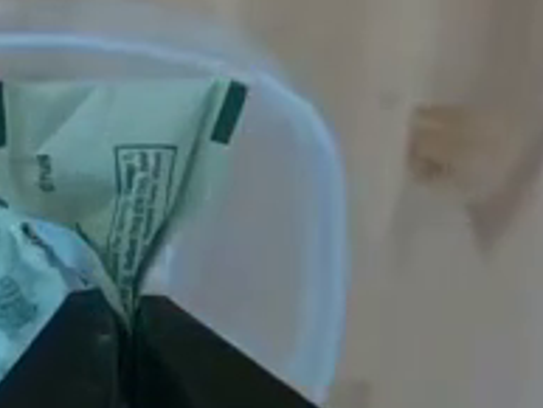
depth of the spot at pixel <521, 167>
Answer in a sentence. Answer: I'd say 220 mm.
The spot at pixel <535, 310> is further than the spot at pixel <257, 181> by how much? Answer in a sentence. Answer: Depth difference is 43 mm.
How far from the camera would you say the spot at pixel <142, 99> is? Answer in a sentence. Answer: Its depth is about 102 mm.
